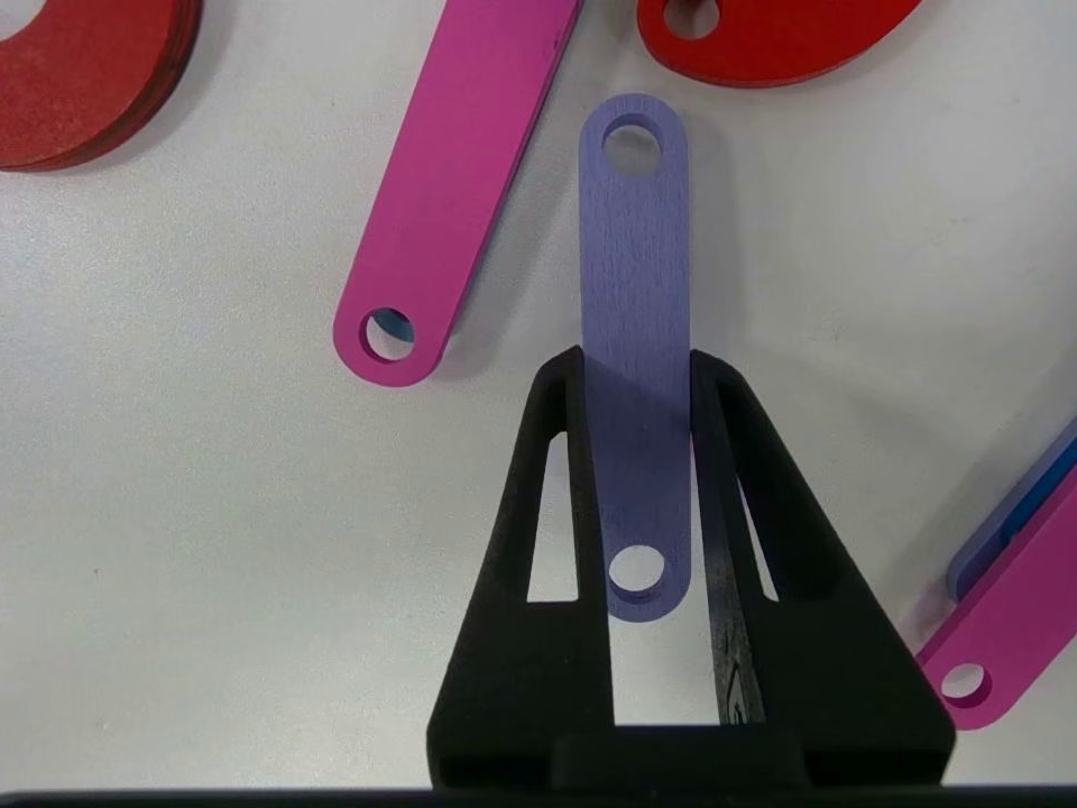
Question: The location of the short purple strip at <633, 248>: how do I move the pink strip at <467, 170> there, using the camera's left/right, up/down and forward/back? Measure in cm.
Answer: right by 2.8 centimetres, down by 1.5 centimetres, back by 0.6 centimetres

Question: Check this for me: is the short purple strip at <633, 248> narrower than 4 centimetres? Yes or no?
Answer: yes

